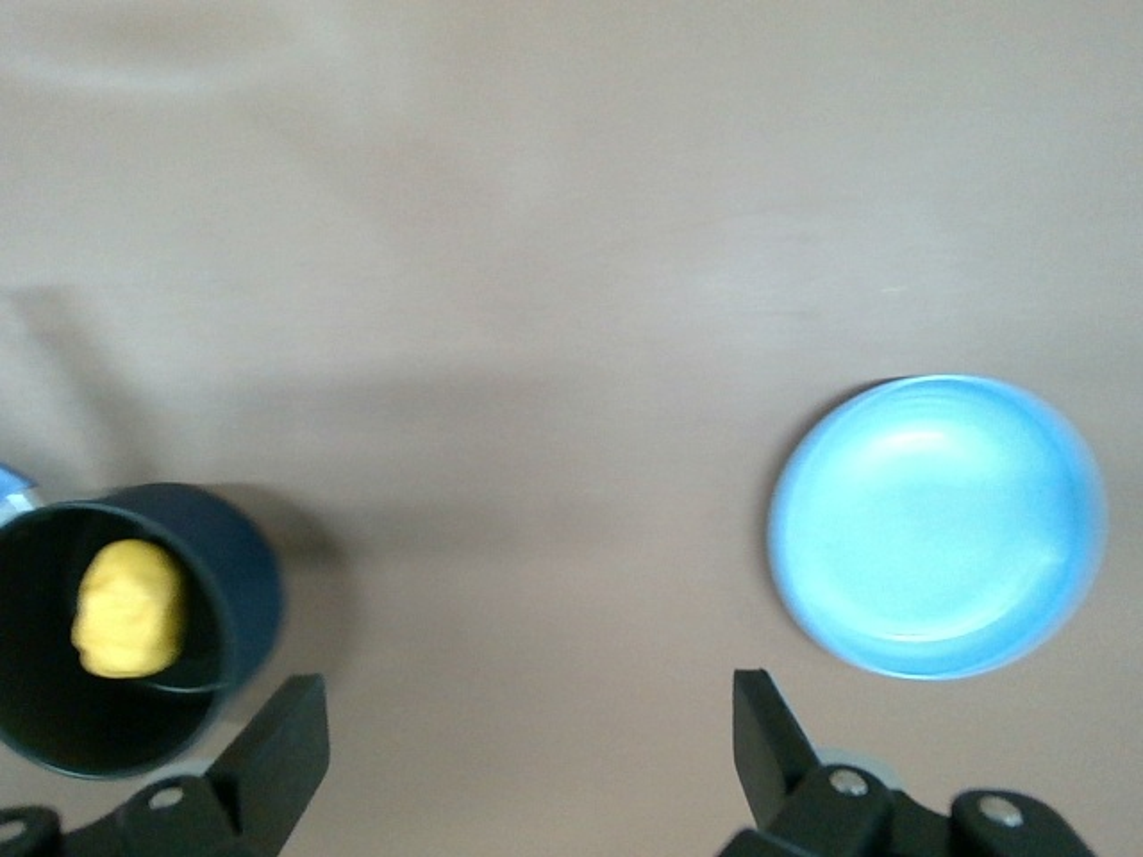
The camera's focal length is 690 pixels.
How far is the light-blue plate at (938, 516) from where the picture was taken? approx. 45.1 cm
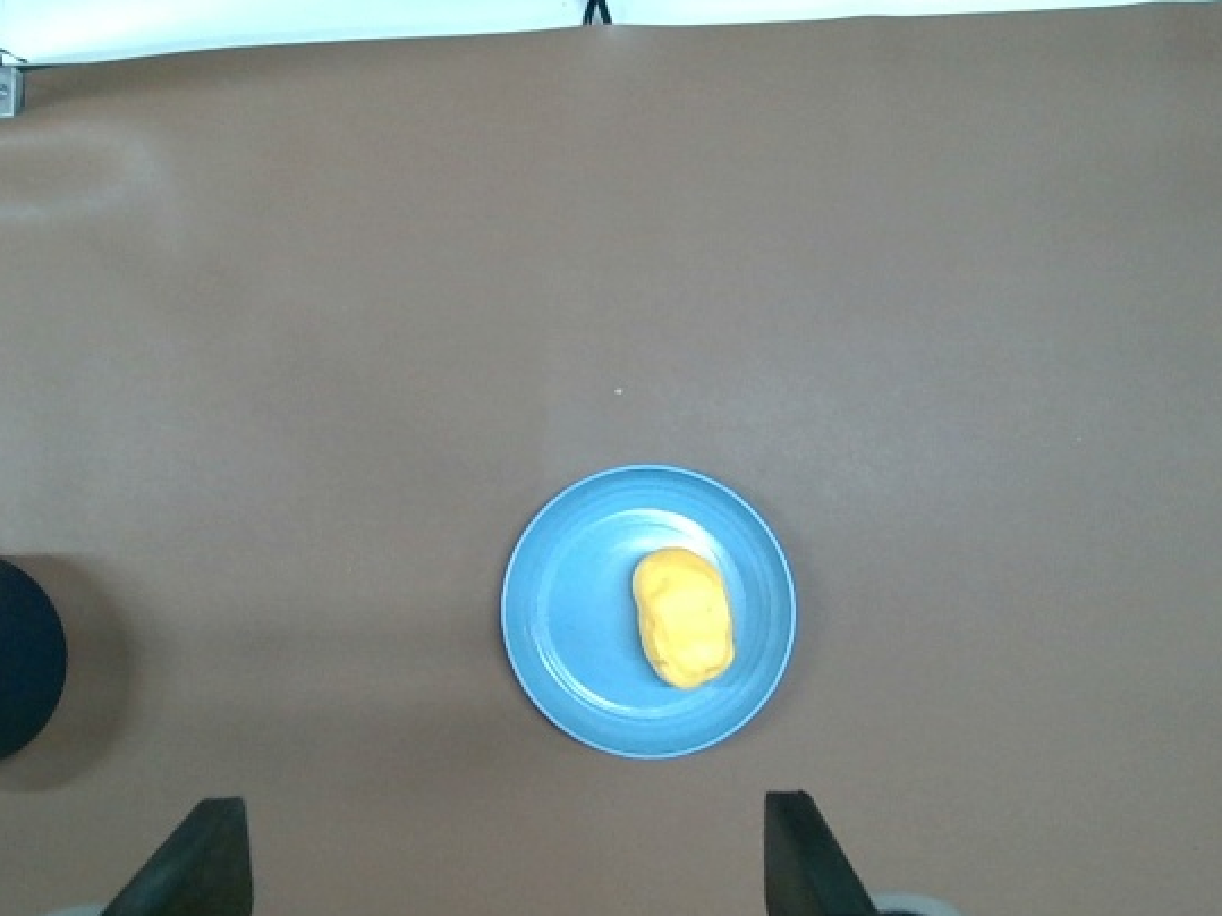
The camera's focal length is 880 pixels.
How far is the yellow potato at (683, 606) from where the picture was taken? approx. 56.5 cm
